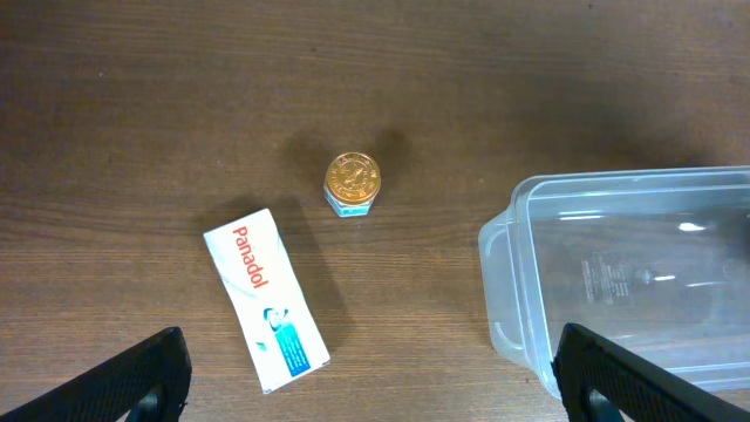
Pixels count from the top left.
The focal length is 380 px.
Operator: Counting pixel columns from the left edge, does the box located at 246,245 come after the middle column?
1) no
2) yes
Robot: 1) no
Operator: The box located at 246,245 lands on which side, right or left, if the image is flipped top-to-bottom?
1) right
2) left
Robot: 2) left
